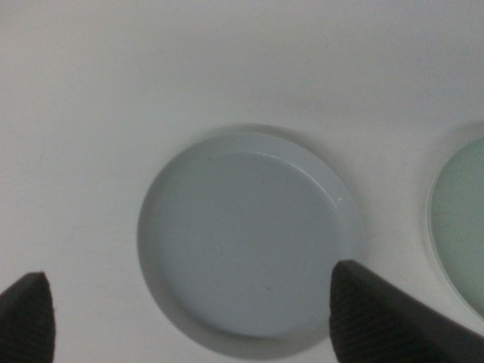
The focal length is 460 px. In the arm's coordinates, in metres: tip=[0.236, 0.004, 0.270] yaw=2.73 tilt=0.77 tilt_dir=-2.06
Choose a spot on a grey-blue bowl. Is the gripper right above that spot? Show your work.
Grey-blue bowl: at (247, 237)
Where the gripper would land: (172, 342)
Offset right in the picture ≈ 0.063 m
Offset up in the picture ≈ 0.080 m
Picture right, in the arm's axes = (cos(yaw), sin(yaw)) = (cos(2.73), sin(2.73)) = (-0.916, 0.400)
Picture up, in the arm's axes = (-sin(yaw), cos(yaw)) = (-0.400, -0.916)
Move = offset right · picture right + offset up · picture up = 0.063 · (-0.916, 0.400) + 0.080 · (-0.400, -0.916) = (-0.090, -0.048) m
Goal = tip + move = (0.236, 0.004) + (-0.090, -0.048) = (0.146, -0.044) m
Length of the move = √((-0.090)² + (-0.048)²) = 0.102 m
Lined up (within 0.02 m)? 0.102 ≥ 0.02, so no
